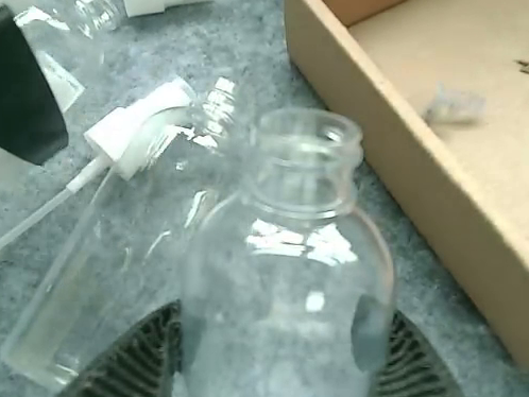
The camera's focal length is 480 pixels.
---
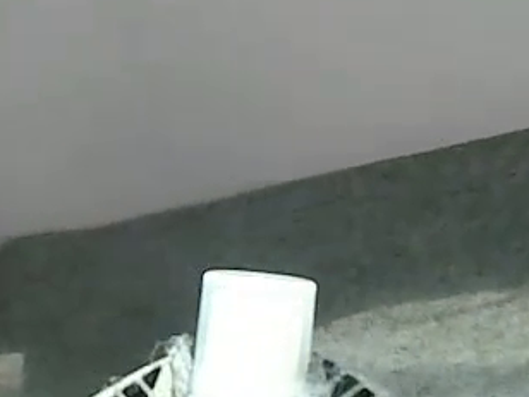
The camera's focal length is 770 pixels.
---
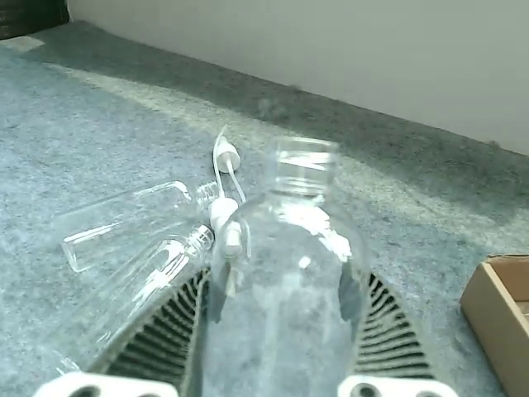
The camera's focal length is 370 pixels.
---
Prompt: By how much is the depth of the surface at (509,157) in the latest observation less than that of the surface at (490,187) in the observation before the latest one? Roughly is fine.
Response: 6cm

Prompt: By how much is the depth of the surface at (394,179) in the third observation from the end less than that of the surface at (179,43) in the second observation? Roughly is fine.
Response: 26cm

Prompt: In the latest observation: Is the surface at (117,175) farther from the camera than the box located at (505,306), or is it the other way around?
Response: The surface at (117,175)

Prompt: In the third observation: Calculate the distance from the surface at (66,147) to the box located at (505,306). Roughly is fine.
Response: 38cm

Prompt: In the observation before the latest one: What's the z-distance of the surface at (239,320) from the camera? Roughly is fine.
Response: 12cm

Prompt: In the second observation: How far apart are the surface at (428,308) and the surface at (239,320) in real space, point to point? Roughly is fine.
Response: 32cm

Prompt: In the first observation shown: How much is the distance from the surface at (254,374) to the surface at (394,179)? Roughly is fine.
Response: 9cm

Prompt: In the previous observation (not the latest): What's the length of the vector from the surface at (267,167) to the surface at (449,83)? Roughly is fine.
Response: 12cm

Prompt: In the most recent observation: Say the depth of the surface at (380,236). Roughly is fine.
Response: 29cm

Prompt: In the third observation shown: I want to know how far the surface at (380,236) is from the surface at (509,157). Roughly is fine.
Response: 20cm

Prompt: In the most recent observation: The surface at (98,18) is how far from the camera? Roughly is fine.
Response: 62cm

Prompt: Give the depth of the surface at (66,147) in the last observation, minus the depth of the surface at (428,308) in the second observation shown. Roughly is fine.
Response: -6cm

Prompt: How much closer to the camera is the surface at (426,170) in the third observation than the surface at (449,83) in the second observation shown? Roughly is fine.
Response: 7cm

